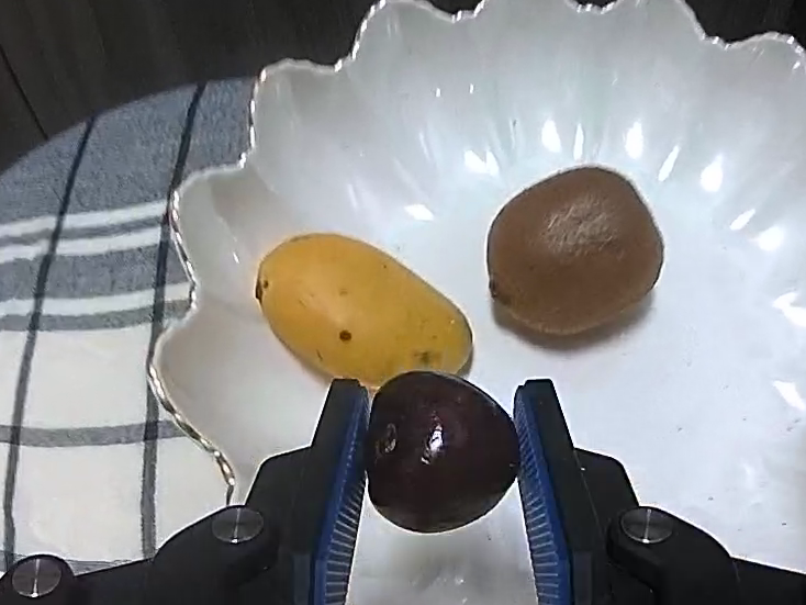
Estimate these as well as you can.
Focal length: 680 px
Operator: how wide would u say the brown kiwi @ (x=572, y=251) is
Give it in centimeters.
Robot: 6.3 cm
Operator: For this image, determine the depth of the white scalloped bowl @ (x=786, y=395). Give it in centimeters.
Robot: 23.2 cm
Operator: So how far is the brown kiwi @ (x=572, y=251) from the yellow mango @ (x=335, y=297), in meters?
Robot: 0.079 m
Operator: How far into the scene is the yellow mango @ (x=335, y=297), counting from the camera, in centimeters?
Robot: 21.6 cm
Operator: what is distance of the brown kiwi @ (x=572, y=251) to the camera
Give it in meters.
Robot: 0.222 m
